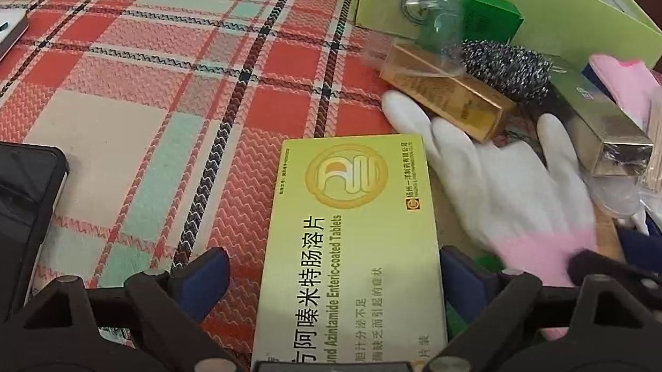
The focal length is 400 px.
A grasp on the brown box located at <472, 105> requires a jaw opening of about 2.5 centimeters.
